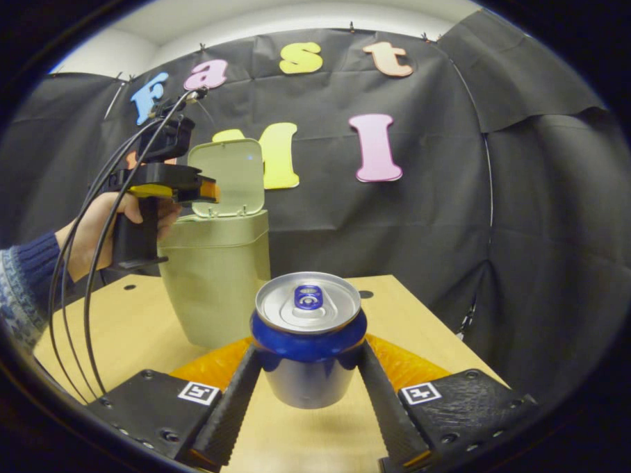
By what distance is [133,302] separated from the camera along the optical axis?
515 mm

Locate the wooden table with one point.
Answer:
[129,322]

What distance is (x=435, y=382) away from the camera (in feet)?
0.203

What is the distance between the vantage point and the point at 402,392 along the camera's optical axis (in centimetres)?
6.1

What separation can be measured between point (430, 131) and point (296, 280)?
2.751 ft

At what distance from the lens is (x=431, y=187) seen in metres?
0.705

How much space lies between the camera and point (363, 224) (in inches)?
30.50

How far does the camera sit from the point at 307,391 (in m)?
0.105

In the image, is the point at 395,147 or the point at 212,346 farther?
the point at 395,147

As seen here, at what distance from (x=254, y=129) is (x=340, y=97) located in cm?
37.0

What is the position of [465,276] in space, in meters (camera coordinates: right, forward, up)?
(0.615, 0.742, -0.184)

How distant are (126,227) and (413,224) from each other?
2.629 ft

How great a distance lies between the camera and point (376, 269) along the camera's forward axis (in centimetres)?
80.4

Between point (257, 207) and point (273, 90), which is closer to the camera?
point (257, 207)

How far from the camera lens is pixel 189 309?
351 mm

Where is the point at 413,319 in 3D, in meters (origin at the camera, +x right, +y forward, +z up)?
(0.231, 0.455, -0.220)

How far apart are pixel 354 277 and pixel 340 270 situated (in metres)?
0.065

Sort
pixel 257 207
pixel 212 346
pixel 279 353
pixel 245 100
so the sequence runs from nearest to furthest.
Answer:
pixel 279 353 → pixel 212 346 → pixel 257 207 → pixel 245 100

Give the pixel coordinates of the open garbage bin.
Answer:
(216, 274)
